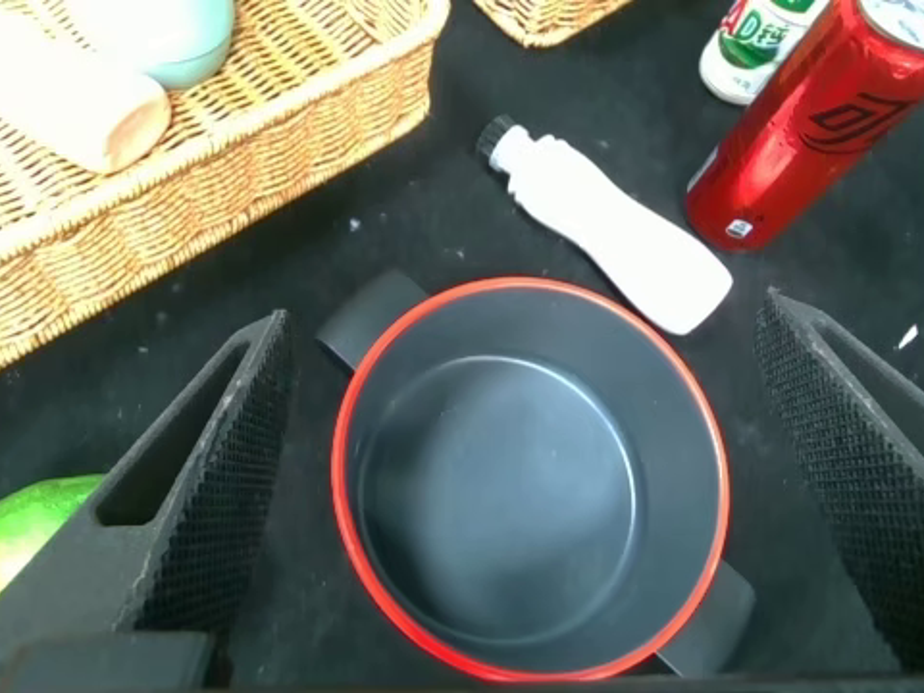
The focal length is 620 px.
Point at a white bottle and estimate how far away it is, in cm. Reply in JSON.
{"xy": [665, 270], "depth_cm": 30.7}
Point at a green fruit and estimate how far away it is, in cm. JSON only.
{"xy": [18, 522], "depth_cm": 19.4}
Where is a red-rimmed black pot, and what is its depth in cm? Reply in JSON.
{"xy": [532, 499], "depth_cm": 28.4}
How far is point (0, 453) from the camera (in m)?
0.253
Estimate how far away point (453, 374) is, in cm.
30.0
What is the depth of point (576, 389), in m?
0.305
